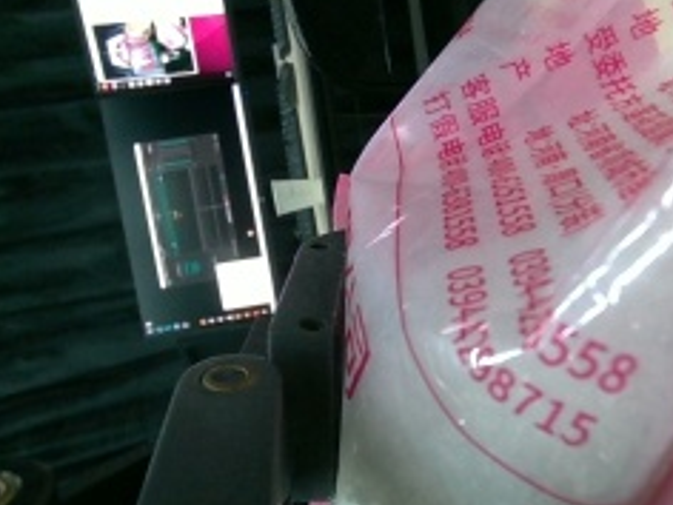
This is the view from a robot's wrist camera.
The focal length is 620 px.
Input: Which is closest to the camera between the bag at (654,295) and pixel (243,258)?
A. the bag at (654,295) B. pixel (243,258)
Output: A. the bag at (654,295)
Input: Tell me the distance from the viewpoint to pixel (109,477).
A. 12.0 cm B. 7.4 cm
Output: B. 7.4 cm
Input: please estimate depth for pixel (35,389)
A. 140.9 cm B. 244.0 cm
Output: B. 244.0 cm
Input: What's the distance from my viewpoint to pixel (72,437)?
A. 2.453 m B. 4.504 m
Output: A. 2.453 m
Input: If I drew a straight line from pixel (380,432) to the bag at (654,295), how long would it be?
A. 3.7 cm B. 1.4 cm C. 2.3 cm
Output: A. 3.7 cm
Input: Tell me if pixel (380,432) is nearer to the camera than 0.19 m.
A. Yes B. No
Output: A. Yes
